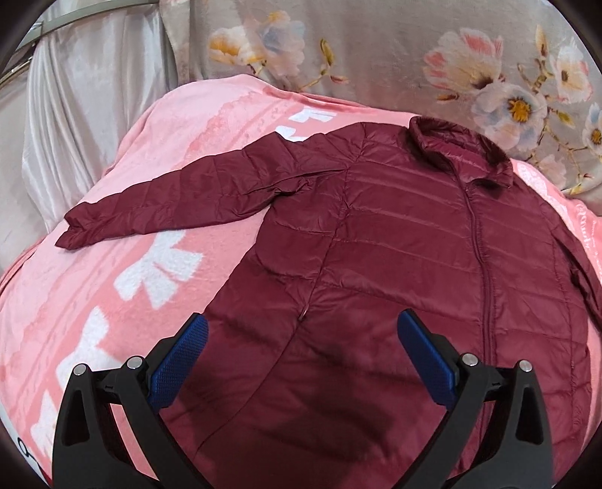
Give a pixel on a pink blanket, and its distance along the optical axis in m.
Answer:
(114, 245), 0.242 m

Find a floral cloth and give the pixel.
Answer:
(414, 56)

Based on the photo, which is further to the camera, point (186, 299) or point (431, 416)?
point (186, 299)

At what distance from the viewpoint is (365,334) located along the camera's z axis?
157mm

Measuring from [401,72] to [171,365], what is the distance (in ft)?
1.873

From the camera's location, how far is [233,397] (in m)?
0.127

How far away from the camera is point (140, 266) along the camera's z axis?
8.70 inches

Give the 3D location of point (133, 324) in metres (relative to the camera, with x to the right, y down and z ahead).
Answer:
(-0.167, 0.079, 0.174)

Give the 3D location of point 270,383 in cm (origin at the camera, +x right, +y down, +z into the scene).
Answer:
(-2.1, 9.4, 13.6)

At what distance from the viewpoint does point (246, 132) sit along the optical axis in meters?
0.412

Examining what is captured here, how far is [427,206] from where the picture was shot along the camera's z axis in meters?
0.261

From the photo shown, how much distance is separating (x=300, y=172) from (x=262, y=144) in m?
0.097

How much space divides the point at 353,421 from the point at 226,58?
735 mm

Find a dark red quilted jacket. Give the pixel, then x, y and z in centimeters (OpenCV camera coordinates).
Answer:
(406, 240), at (10.8, -0.4, 22.2)

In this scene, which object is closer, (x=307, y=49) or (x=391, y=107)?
(x=307, y=49)

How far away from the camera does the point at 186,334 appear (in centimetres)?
8.7

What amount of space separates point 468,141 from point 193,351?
52.1 centimetres

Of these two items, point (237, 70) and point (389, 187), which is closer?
point (389, 187)

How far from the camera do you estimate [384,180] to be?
0.297m

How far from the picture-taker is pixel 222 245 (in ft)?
0.803
